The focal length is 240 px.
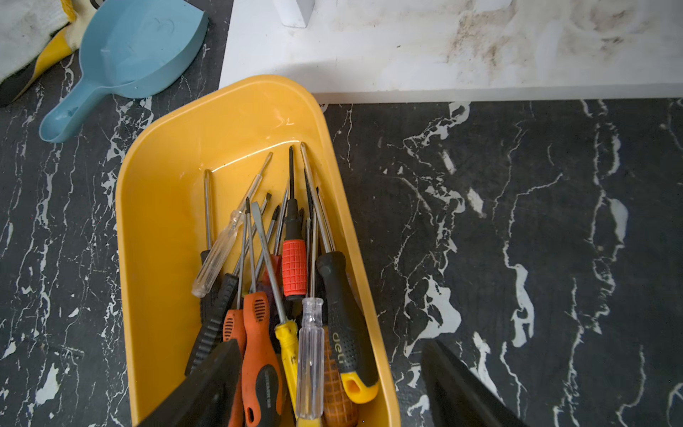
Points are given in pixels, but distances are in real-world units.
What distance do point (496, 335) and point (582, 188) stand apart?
0.371ft

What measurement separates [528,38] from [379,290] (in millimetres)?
206

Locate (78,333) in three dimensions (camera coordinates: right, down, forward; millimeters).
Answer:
(-271, 116, 255)

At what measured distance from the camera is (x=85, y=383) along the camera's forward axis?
0.802ft

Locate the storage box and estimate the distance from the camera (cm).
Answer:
[166,222], 20.7 cm

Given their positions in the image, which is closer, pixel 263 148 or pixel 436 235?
pixel 436 235

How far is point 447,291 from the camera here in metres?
0.18

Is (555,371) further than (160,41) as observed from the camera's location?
No

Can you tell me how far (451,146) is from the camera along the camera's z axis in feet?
0.63

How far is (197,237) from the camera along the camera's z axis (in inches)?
8.97

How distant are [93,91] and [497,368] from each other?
442 millimetres

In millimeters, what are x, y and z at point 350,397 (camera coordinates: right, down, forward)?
(11, 102, 145)

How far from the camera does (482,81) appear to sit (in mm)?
178

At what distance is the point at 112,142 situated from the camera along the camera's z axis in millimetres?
280

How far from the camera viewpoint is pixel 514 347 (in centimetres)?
16.5

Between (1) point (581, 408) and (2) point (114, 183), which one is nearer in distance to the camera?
(1) point (581, 408)

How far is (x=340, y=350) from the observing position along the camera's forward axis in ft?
0.48

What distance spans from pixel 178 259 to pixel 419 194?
0.21 m
